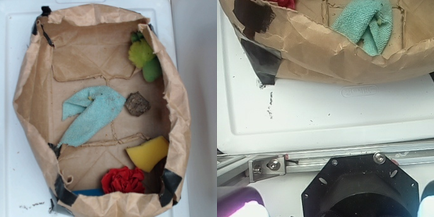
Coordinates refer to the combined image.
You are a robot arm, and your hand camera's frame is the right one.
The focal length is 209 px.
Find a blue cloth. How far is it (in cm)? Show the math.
Pixel: (367, 19)
Endpoints: (348, 4), (391, 34)
Size in pixels = sqrt((391 - 348)**2 + (34 - 4)**2) = 52 px
Real size ~ 6.8 cm
Depth = focal length * real size / size in pixels = 209 * 6.8 / 52 = 27.3 cm
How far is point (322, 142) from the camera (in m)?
0.291
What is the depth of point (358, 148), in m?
0.289
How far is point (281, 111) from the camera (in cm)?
29.5
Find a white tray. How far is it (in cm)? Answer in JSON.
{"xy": [352, 111], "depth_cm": 28.9}
